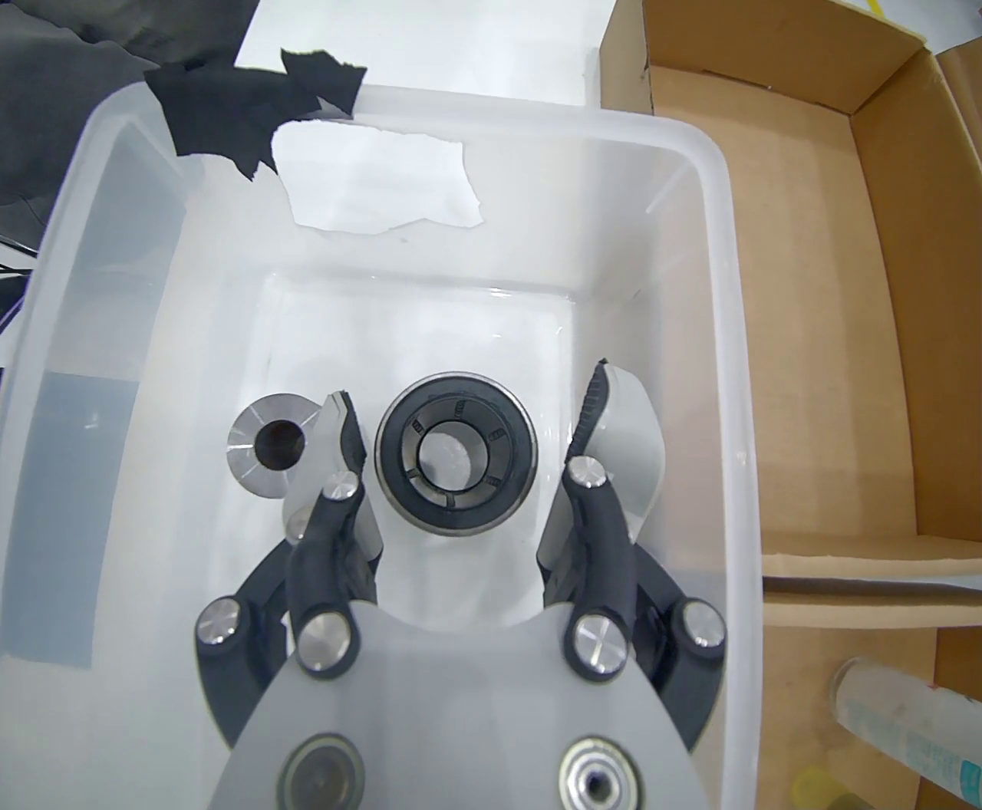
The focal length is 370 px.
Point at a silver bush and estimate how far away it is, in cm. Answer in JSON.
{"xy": [271, 446], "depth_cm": 13.5}
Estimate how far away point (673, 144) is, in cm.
11.1
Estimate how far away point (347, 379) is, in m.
0.188
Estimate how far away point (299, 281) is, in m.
0.196
